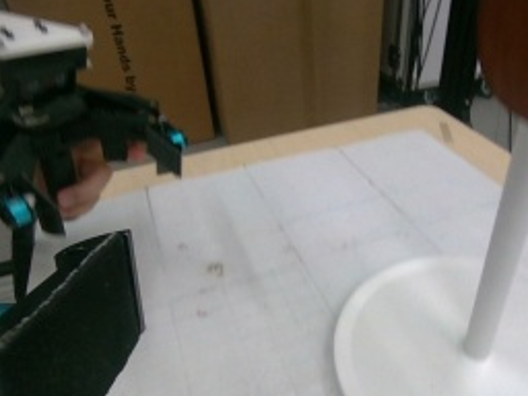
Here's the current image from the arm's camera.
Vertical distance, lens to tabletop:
28 cm
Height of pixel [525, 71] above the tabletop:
23 cm
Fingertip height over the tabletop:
21 cm
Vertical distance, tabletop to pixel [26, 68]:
20 cm
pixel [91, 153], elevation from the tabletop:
12 cm
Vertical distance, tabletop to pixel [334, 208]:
0 cm
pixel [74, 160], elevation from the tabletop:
12 cm
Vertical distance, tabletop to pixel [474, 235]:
0 cm
